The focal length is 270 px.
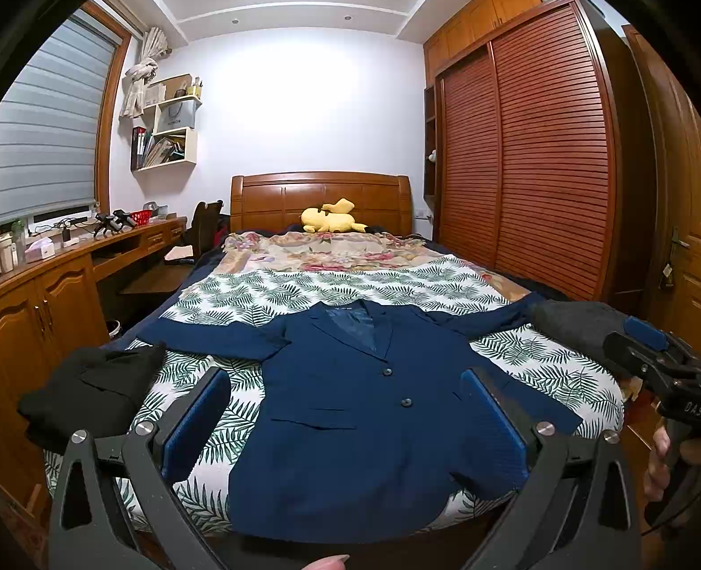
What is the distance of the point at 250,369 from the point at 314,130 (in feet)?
5.95

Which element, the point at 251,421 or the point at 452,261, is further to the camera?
the point at 452,261

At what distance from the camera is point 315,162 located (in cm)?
181.6

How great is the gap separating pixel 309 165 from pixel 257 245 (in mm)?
737

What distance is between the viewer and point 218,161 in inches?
66.17

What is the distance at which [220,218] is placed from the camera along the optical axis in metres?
1.64

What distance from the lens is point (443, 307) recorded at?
2.480ft

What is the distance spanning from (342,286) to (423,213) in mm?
1386

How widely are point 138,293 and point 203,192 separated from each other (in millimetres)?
1010

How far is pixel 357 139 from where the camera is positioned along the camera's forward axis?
181.8 cm

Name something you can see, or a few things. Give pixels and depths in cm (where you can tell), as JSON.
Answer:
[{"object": "wooden desk", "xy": [62, 271]}, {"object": "navy blue suit jacket", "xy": [369, 409], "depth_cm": 36.0}, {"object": "yellow plush toy", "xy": [331, 215], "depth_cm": 173.6}, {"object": "wardrobe", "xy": [529, 173], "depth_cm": 87.5}, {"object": "folded black garment", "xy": [93, 396]}]

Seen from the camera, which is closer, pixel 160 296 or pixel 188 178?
pixel 160 296

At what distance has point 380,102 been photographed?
1748mm

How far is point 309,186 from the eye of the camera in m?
1.81

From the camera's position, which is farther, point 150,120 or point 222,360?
point 150,120

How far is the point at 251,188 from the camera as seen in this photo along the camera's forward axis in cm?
175.0

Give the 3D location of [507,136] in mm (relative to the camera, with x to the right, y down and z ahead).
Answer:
(715, -679, 964)

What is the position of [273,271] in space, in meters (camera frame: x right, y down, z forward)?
(-0.307, -0.055, 1.062)
